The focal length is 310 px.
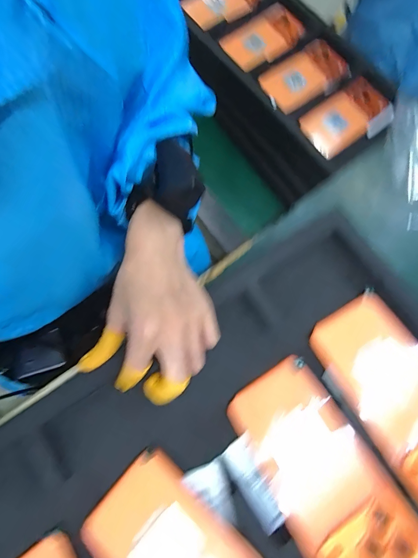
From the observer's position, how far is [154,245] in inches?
10.46

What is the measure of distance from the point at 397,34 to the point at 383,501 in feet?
2.510

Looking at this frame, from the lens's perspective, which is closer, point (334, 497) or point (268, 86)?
point (334, 497)

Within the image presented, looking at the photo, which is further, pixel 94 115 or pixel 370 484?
pixel 370 484

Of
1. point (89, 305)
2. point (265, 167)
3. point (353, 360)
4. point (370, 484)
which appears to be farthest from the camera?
point (265, 167)

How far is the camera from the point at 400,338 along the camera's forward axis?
294 mm

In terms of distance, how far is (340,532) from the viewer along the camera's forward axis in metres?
0.251

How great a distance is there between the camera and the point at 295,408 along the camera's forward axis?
0.930 feet

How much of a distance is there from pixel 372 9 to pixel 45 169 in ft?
2.453

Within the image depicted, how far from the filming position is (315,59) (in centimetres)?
52.5

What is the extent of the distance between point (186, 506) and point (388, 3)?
2.799 feet

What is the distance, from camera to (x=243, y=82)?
0.512m

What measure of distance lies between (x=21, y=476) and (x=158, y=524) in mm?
121

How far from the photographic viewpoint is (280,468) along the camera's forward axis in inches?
10.71

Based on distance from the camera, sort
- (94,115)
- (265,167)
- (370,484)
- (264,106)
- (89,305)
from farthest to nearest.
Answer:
(265,167)
(264,106)
(89,305)
(370,484)
(94,115)

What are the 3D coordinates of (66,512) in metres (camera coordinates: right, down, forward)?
(-0.116, 0.188, 0.268)

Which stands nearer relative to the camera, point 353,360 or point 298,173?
point 353,360

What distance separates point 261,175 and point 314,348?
401 mm

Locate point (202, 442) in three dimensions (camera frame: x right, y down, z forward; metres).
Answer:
(-0.006, 0.147, 0.294)

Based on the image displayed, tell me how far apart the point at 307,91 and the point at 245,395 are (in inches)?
20.53

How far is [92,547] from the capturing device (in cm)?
25.9

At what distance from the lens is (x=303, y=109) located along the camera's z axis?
0.534 metres

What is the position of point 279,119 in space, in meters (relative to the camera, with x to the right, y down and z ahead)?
(0.120, -0.272, 0.496)
